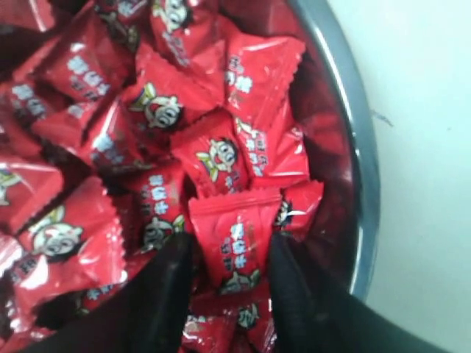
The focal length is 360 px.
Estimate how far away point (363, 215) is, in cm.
11.4
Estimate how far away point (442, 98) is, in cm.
15.3
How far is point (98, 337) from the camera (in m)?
0.062
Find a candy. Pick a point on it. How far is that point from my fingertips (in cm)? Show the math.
Where the fingertips would meet: pixel (232, 257), depth: about 12.0 cm
Candy: pixel (232, 229), depth: about 11.7 cm
Forward = object depth - fingertip depth = 11.7 - 12.0 = -0.3 cm
Right of the fingertips: about 0.0 cm
Down from the fingertips: about -1.0 cm
Distance = sqrt(forward^2 + right^2 + down^2) = sqrt((-0.3)^2 + 0.0^2 + (-1.0)^2) = 1.0 cm
